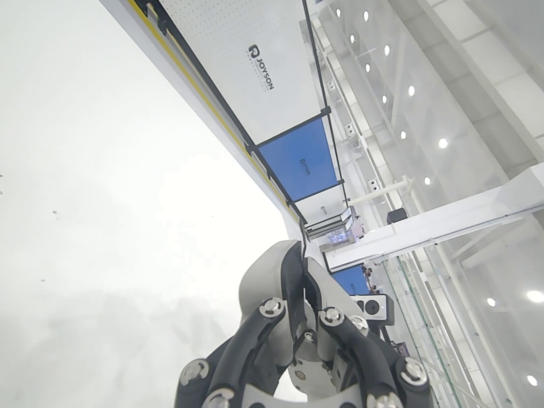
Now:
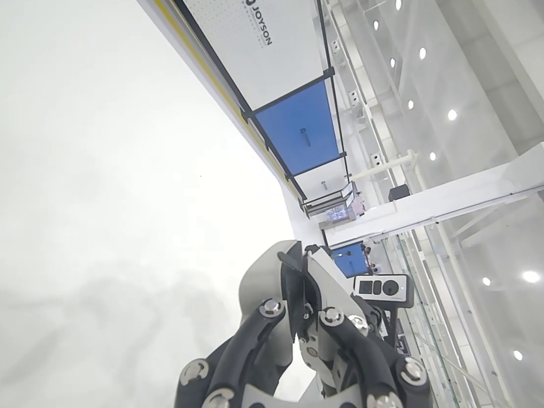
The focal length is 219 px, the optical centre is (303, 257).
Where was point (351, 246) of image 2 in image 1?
[352, 268]
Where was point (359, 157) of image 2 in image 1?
[357, 183]
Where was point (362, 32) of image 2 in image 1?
[356, 74]
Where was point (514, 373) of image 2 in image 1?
[530, 401]
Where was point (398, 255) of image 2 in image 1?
[400, 277]
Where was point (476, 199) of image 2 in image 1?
[472, 221]
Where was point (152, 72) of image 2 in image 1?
[174, 131]
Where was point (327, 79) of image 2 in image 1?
[324, 116]
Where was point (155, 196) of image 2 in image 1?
[176, 237]
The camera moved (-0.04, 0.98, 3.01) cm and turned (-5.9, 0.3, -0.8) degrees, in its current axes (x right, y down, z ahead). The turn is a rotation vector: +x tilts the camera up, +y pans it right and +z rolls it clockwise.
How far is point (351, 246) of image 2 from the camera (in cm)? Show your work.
Same point in image 1: (352, 268)
Lens distortion: small
With the camera's turn undone = (352, 268) rotated by (5.9, -0.3, 0.8) degrees = (351, 246)
Shift in x = 351 - 351 = 0 px, too small to triangulate
Depth ≈ 505.6 cm
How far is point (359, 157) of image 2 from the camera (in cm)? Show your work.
Same point in image 1: (357, 183)
Lens distortion: small
With the camera's turn undone = (357, 183) rotated by (5.9, -0.3, 0.8) degrees = (359, 158)
Shift in y = 158 - 157 = 1 px, too small to triangulate
Depth ≈ 554.4 cm
